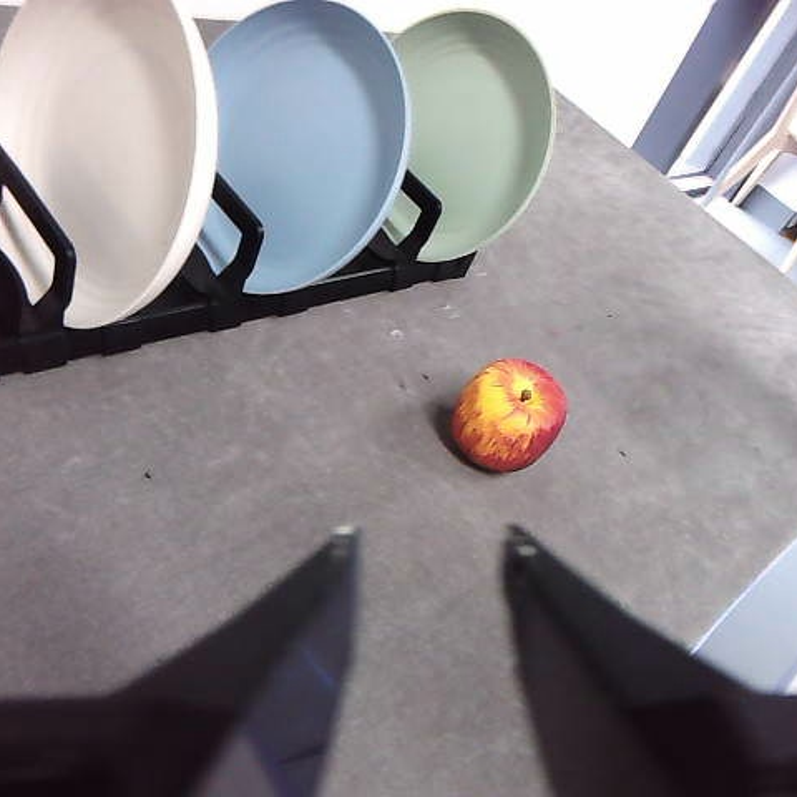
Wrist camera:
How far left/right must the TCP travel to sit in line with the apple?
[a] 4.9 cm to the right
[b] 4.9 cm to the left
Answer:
a
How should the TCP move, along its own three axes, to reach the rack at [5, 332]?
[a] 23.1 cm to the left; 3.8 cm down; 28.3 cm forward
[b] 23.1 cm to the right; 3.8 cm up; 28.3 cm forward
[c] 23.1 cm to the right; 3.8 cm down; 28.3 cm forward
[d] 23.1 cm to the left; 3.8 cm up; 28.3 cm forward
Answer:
a
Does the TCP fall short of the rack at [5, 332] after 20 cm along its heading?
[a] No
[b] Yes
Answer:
b
